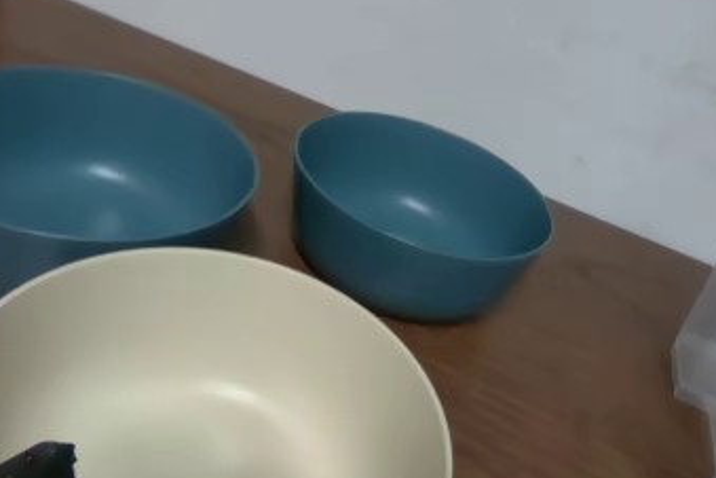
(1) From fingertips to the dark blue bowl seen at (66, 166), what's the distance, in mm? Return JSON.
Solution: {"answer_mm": 370}
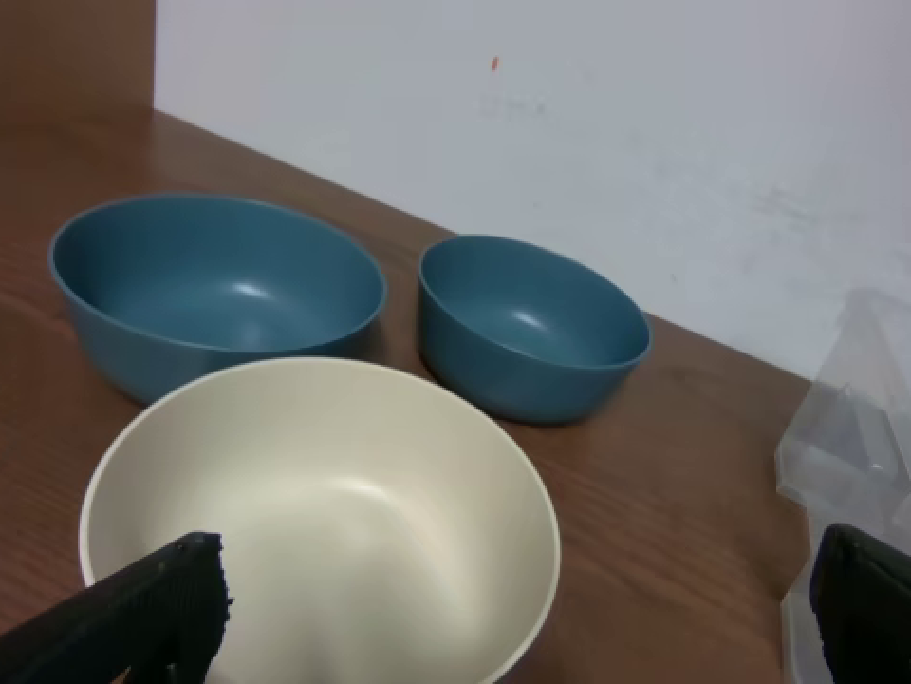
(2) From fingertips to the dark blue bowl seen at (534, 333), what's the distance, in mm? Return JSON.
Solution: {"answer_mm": 409}
